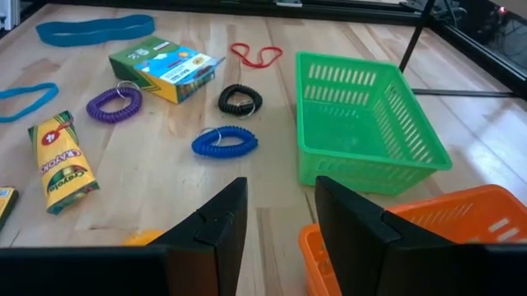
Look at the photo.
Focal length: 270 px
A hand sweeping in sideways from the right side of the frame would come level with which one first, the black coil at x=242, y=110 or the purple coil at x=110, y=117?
the black coil

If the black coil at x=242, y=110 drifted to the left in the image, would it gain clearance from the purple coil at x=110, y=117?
no

